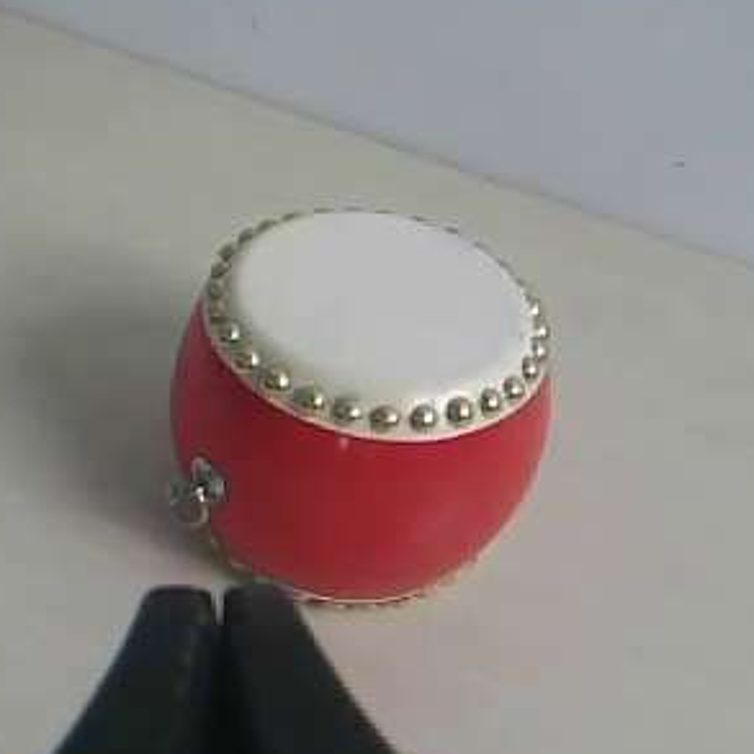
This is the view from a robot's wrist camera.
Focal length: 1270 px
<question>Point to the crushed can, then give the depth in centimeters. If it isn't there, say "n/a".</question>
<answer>n/a</answer>
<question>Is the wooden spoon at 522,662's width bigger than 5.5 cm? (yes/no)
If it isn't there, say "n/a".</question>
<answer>n/a</answer>
